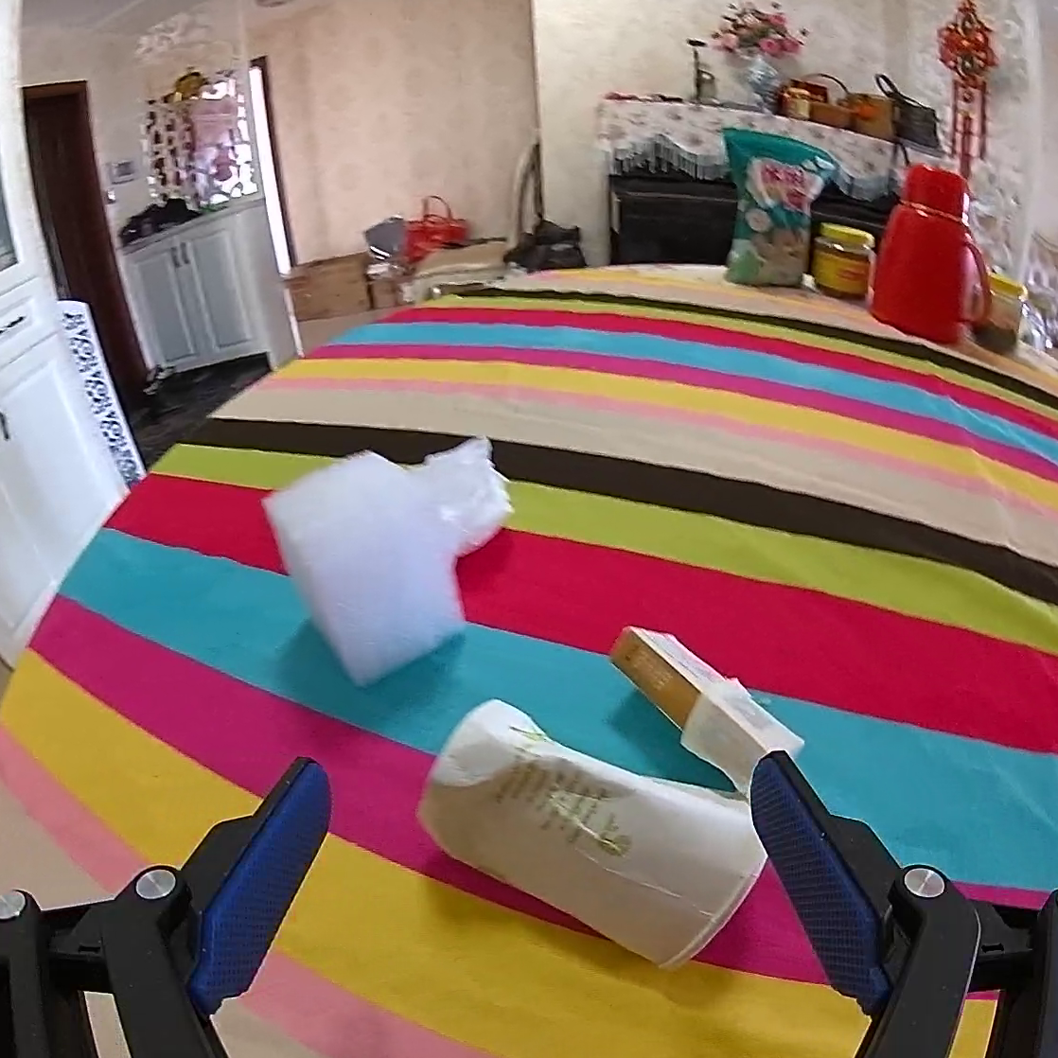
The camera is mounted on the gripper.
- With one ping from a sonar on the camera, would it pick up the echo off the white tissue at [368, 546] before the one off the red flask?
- yes
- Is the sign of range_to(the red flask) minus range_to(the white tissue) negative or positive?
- positive
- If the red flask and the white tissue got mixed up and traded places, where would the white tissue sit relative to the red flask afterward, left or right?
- right
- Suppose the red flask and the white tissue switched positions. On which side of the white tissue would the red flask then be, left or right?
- left
